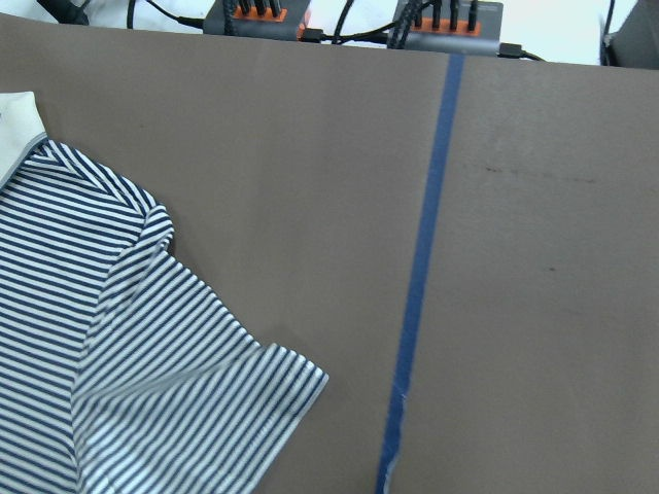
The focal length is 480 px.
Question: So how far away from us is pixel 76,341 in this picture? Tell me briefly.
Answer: Somewhere near 13 in.

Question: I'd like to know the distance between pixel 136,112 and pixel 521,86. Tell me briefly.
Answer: About 11 in, straight-line.

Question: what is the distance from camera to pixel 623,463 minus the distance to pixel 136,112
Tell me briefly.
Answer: Looks like -4 in.

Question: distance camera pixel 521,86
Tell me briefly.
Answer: Around 12 in.

